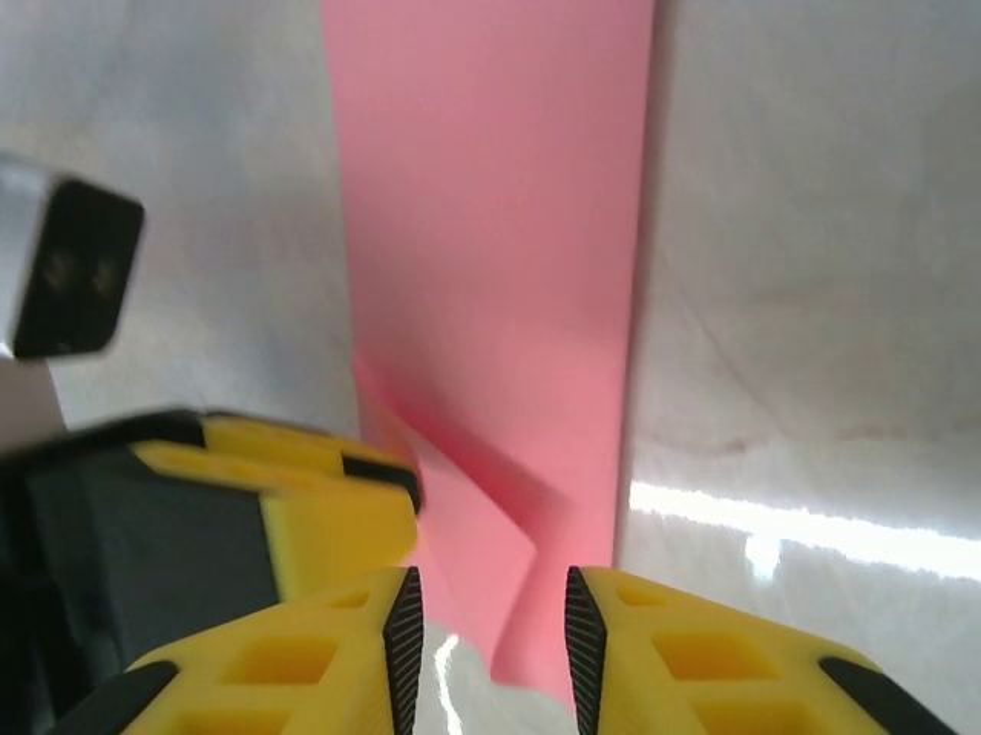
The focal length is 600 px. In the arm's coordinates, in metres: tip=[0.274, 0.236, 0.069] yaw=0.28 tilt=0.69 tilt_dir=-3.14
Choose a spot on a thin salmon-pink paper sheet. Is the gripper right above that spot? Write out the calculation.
Thin salmon-pink paper sheet: at (488, 115)
Spot straight below the gripper: (650, 465)
Error right in the image: about -0.042 m
Error up in the image: about 0.077 m
Image right, in the arm's axes = (cos(yaw), sin(yaw)) = (cos(0.28), sin(0.28)) = (0.961, 0.276)
Image up, in the arm's axes = (-sin(yaw), cos(yaw)) = (-0.276, 0.961)
Move = error right * image right + error up * image up = -0.042 * (0.961, 0.276) + 0.077 * (-0.276, 0.961) = (-0.062, 0.062) m
Target = tip + move = (0.274, 0.236) + (-0.062, 0.062) = (0.212, 0.298) m
Distance to move = sqrt((-0.062)^2 + 0.062^2) = 0.088 m
Lined up (within 0.02 m)? 0.088 >= 0.02, so no
